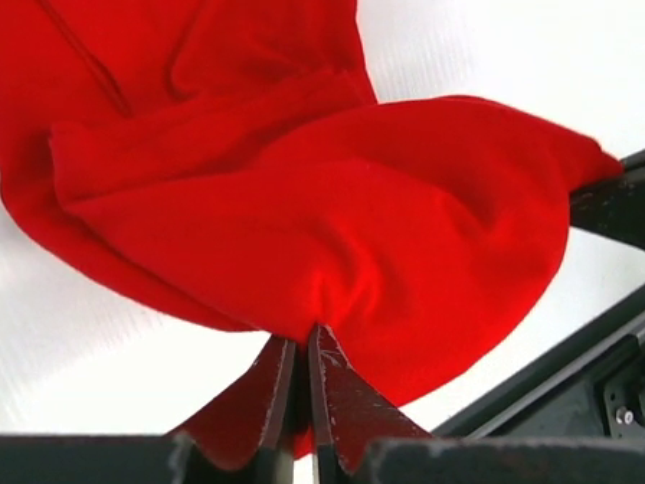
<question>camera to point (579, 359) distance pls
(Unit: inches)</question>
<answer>~17.6 inches</answer>
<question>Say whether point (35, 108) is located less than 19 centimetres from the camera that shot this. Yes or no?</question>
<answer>no</answer>
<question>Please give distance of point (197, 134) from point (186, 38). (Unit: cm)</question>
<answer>~4.6 centimetres</answer>
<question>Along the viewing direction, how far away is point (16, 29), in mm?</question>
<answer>~233 millimetres</answer>
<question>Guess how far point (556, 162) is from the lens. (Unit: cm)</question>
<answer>~21.0 centimetres</answer>
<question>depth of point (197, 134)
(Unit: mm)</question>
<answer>~268 millimetres</answer>
